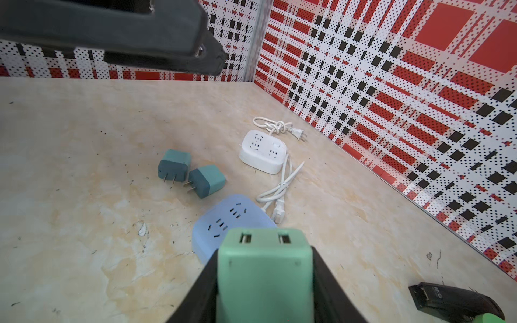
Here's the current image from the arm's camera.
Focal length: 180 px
How big is the gap between the gripper tips and the light green plug seen at [264, 268] (inches)? No need to be exact.
=> around 1 inch
